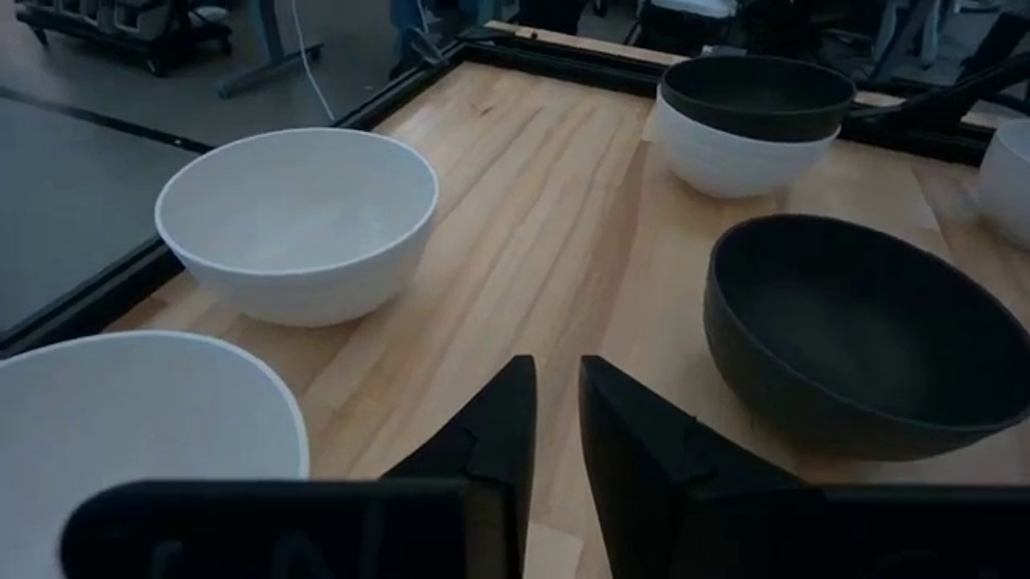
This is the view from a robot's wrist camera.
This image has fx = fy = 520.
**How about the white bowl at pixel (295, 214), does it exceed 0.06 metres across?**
yes

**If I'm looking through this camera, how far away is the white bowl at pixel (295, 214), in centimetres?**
34.9 centimetres or so.

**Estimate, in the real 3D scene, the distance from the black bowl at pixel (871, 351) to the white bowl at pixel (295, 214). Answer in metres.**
Straight line: 0.373 metres.

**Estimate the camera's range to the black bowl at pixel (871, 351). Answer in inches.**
The camera is 12.1 inches from the black bowl at pixel (871, 351).

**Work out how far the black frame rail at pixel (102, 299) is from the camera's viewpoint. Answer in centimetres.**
Around 30.3 centimetres.

